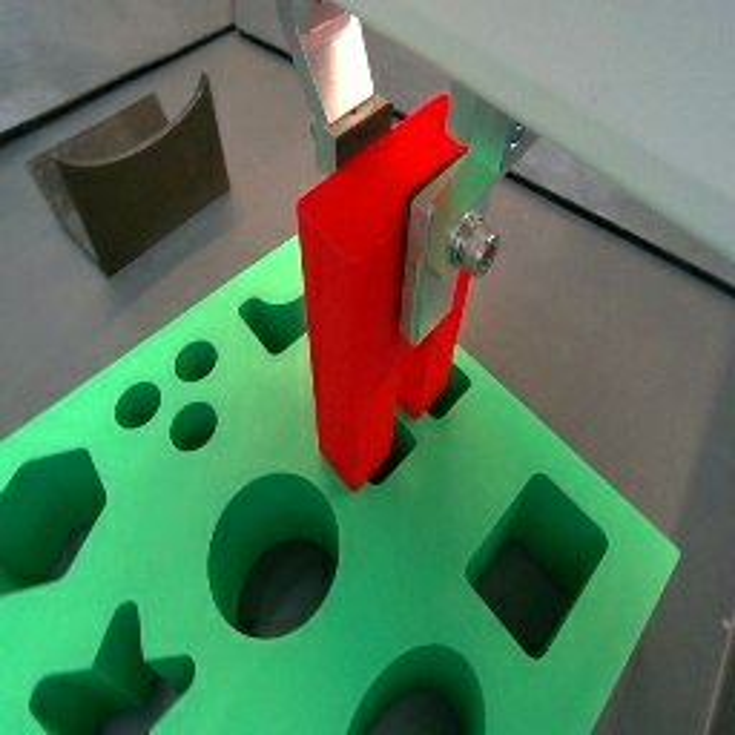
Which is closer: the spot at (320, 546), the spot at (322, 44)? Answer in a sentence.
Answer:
The spot at (322, 44) is closest.
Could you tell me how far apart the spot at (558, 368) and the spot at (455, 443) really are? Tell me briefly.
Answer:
Looks like 12.0cm.
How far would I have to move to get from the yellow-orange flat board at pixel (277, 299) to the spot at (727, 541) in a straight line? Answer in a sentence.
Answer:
This image doesn't seem to have a yellow-orange flat board in it.
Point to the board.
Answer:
(173, 575)
